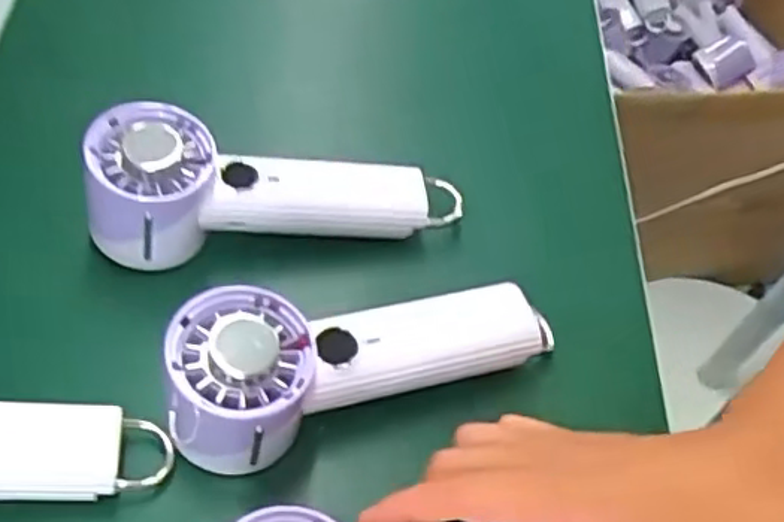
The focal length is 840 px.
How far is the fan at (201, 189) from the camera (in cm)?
45.6
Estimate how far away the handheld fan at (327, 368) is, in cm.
38.1
